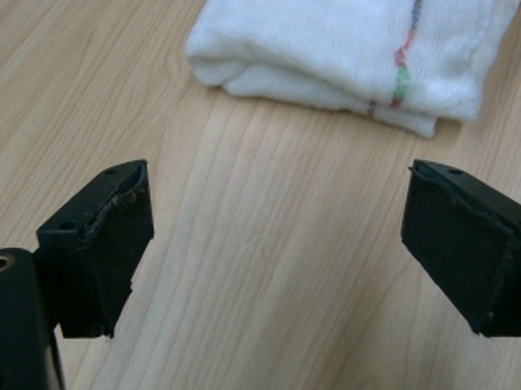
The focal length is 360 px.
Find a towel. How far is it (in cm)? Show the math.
Position in the image: (382, 55)
Edges: (191, 65), (488, 65)
Span in pixels = 488 − 191 = 297 px
True span ≈ 13.2 cm
Depth = focal length × true span ÷ span in pixels = 360 × 13.2 ÷ 297 = 16.0 cm
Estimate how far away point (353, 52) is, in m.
0.149
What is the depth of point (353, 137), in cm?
16.3
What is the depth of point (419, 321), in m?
0.128
